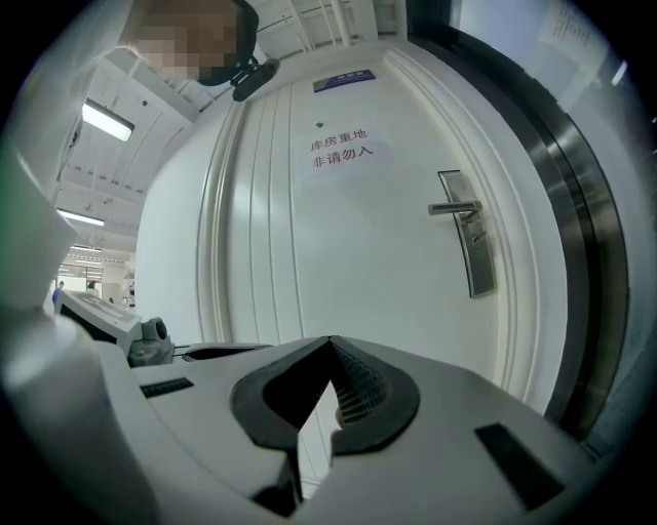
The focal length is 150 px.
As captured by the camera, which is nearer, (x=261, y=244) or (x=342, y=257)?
(x=342, y=257)

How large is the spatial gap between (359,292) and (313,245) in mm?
168

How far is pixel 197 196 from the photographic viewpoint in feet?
1.758

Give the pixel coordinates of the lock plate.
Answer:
(476,255)

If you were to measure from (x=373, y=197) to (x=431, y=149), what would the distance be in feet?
0.791

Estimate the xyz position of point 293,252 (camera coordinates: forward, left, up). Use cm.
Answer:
(41.5, 10.4, 2.4)

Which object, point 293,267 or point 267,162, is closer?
point 293,267

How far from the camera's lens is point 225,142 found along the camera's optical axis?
0.537m

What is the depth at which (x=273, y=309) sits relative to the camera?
1.355 feet

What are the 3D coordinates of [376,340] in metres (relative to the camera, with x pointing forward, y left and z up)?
(0.333, -0.108, -0.189)

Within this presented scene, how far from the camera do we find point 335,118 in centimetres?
42.8

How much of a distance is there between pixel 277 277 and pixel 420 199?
432 millimetres

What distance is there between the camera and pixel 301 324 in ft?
1.269

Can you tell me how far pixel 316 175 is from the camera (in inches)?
16.54

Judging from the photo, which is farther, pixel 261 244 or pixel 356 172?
pixel 261 244

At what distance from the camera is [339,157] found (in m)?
0.407

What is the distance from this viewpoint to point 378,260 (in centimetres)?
35.4

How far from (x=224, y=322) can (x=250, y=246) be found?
0.275 meters
